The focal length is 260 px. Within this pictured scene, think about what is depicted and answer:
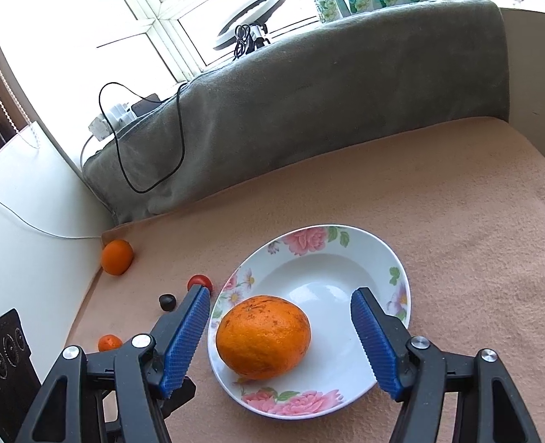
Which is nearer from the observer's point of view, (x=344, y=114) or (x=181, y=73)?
(x=344, y=114)

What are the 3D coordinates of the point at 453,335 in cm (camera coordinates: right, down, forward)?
(13.4, 8.5, 14.5)

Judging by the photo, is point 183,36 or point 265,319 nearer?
point 265,319

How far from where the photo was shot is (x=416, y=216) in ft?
0.787

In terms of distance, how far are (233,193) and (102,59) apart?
2.181 feet

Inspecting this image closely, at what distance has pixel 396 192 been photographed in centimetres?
27.4

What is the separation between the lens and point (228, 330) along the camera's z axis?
0.170 metres

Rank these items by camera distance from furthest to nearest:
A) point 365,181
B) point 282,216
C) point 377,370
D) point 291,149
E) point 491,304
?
1. point 291,149
2. point 282,216
3. point 365,181
4. point 491,304
5. point 377,370

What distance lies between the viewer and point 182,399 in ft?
0.407

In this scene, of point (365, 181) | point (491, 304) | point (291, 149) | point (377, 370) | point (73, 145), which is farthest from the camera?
point (73, 145)

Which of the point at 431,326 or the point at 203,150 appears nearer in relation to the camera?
the point at 431,326

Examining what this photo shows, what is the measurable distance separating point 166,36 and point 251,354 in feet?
4.023

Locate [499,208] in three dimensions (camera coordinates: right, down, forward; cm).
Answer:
(23.0, -1.4, 18.7)

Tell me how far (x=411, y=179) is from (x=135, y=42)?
1.116 metres

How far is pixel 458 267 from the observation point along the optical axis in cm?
17.8

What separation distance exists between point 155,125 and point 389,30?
0.367 meters

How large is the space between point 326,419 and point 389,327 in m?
0.128

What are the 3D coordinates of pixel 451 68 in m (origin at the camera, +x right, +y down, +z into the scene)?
(0.235, -0.203, 0.234)

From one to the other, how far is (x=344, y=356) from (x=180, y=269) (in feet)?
0.904

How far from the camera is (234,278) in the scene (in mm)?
263

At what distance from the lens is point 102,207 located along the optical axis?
554 mm

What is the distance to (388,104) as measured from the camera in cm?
29.9

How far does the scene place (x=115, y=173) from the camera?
18.23 inches
